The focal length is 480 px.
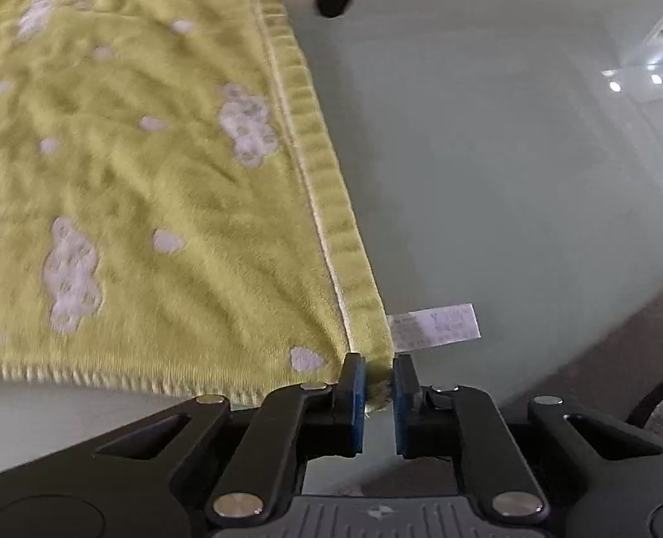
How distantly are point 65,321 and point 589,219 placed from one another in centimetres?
23.9

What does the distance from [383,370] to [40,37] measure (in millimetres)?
245

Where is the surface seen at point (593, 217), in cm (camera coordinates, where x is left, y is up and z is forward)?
(-13.3, 2.6, 21.7)

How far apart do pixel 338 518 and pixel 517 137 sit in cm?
22.0

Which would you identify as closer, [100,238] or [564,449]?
[564,449]

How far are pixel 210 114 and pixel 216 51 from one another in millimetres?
43

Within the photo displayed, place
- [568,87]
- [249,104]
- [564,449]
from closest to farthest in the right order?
[564,449]
[249,104]
[568,87]

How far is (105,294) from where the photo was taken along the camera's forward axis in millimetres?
160

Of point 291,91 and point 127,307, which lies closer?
point 127,307

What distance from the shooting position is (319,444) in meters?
0.095

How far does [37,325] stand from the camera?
0.498 ft

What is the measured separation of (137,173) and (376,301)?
0.107 meters

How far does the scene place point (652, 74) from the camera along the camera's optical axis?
11.29 inches

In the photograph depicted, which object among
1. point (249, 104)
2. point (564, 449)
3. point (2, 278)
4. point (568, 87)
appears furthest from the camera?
point (568, 87)

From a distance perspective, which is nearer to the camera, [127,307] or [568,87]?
[127,307]

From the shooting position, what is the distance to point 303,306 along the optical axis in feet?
0.553

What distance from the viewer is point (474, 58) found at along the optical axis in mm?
249

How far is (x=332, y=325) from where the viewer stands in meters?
0.168

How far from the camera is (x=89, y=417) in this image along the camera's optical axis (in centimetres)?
14.7

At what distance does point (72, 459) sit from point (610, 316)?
0.713ft

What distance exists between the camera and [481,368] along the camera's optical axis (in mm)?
178

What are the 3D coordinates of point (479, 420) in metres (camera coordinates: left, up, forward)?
(-0.027, -0.029, 0.084)

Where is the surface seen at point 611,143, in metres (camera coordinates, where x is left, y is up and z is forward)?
(-0.165, 0.075, 0.243)
